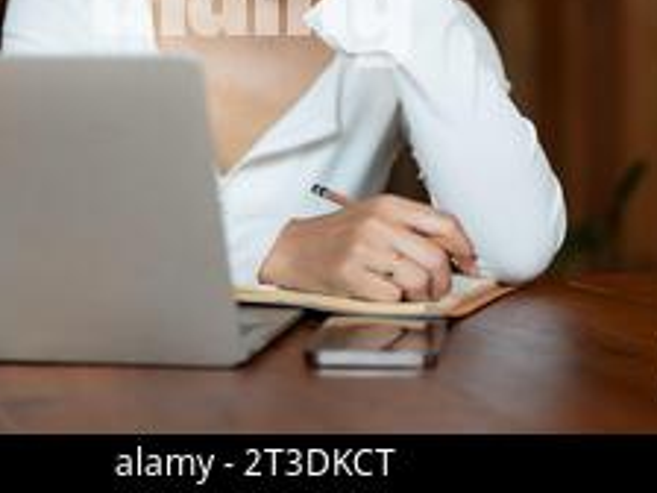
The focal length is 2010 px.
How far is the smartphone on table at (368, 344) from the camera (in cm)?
134.5
